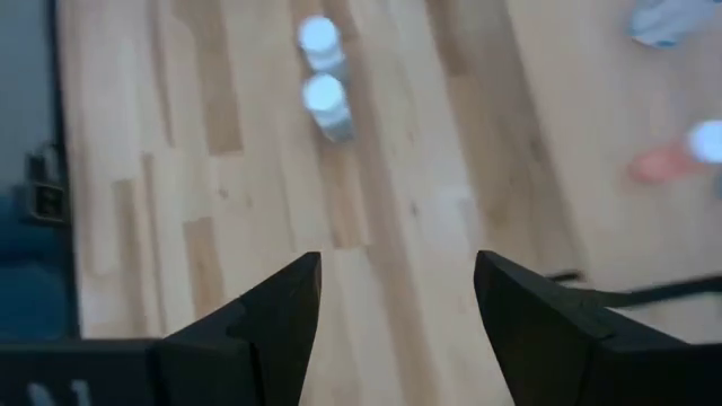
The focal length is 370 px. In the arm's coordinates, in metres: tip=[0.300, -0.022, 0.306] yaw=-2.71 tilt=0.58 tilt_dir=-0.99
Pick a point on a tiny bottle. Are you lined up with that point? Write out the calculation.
Tiny bottle: at (680, 158)
Spot straight below the gripper: (399, 281)
Error right in the picture ≈ 0.182 m
Error up in the picture ≈ 0.076 m
Picture right, in the arm's axes = (cos(yaw), sin(yaw)) = (cos(-2.71), sin(-2.71)) = (-0.908, -0.418)
Picture up, in the arm's axes = (-sin(yaw), cos(yaw)) = (0.418, -0.908)
Move = error right × picture right + error up × picture up = 0.182 × (-0.908, -0.418) + 0.076 × (0.418, -0.908) = (-0.133, -0.145) m
New position = tip + move = (0.300, -0.022) + (-0.133, -0.145) = (0.167, -0.167) m
Distance to move = √((-0.133)² + (-0.145)²) = 0.197 m
Lined up (within 0.02 m)? 0.197 ≥ 0.02, so no
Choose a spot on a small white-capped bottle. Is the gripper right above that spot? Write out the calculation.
Small white-capped bottle: at (324, 95)
Spot straight below the gripper: (399, 281)
Error right in the picture ≈ -0.074 m
Error up in the picture ≈ 0.187 m
Picture right, in the arm's axes = (cos(yaw), sin(yaw)) = (cos(-2.71), sin(-2.71)) = (-0.908, -0.418)
Picture up, in the arm's axes = (-sin(yaw), cos(yaw)) = (0.418, -0.908)
Move = error right × picture right + error up × picture up = -0.074 × (-0.908, -0.418) + 0.187 × (0.418, -0.908) = (0.145, -0.139) m
New position = tip + move = (0.300, -0.022) + (0.145, -0.139) = (0.445, -0.161) m
Distance to move = √(0.145² + (-0.139)²) = 0.201 m
Lined up (within 0.02 m)? 0.201 ≥ 0.02, so no
